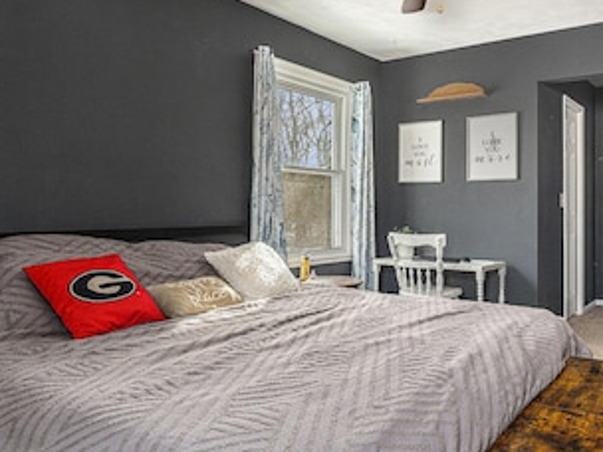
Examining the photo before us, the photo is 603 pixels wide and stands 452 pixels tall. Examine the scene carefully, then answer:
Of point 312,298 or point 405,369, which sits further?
point 312,298

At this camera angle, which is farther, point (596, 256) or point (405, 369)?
point (596, 256)

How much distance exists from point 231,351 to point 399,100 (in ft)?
12.6

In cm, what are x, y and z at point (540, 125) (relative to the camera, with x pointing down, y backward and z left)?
(-88, -435, -210)

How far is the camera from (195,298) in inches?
106

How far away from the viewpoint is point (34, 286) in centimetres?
248

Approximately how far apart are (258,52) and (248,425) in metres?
3.07

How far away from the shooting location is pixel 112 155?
324 cm

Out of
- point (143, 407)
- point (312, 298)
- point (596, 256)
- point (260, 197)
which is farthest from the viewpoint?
point (596, 256)

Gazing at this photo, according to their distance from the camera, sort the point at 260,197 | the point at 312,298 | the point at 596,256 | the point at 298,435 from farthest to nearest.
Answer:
the point at 596,256, the point at 260,197, the point at 312,298, the point at 298,435

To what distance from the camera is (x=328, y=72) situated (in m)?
4.63

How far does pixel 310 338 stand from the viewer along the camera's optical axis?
2.12 metres

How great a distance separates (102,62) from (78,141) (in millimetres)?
483

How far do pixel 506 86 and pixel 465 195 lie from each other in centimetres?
106

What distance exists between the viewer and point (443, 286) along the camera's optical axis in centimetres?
448

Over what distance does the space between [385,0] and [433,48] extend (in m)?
1.34

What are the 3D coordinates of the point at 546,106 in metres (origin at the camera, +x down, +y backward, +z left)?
(-1.07, -4.42, -2.20)

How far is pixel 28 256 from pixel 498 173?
3.60 meters

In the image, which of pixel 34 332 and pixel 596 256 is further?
pixel 596 256

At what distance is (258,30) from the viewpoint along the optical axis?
4006mm

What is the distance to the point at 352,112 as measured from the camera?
4.84 metres

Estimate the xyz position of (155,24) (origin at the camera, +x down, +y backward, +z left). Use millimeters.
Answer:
(-1260, -3412, 874)

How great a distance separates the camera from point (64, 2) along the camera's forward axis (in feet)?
9.87
